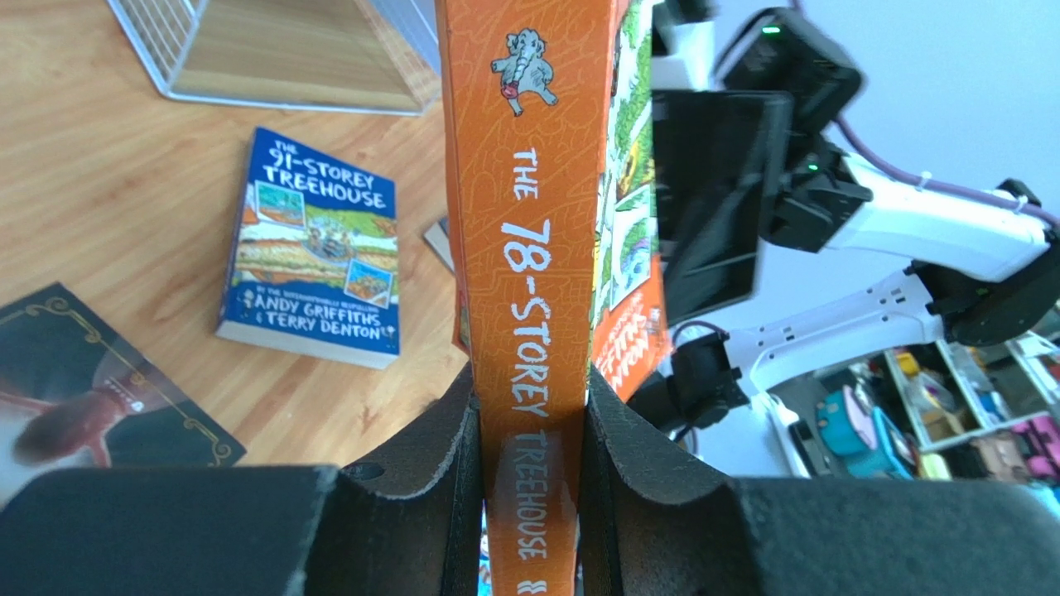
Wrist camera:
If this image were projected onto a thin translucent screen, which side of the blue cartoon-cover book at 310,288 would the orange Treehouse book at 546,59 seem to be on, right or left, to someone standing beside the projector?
right

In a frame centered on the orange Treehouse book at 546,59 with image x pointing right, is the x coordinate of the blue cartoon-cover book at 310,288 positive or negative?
negative

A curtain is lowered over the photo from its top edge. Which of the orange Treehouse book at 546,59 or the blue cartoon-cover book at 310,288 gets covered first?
the orange Treehouse book

